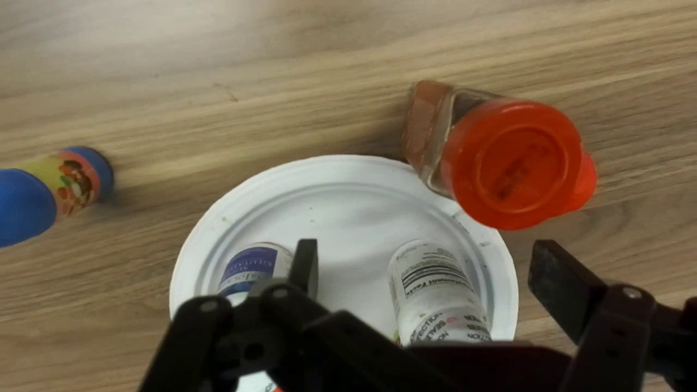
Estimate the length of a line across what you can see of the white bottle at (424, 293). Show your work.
Physical span ≈ 4.5 cm
Edge pixels: (392, 298), (473, 287)
Span in pixels = √((473 - 392)² + (298 - 287)²) = 82 px
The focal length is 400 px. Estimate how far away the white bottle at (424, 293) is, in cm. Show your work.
Distance = focal length × physical span / span in pixels = 400 × 4.5 / 82 = 22.0 cm
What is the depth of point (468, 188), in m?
0.133
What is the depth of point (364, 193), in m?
0.229
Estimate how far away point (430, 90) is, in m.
0.184
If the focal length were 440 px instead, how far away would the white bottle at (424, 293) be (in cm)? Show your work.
Distance = focal length × physical span / span in pixels = 440 × 4.5 / 82 = 24.1 cm
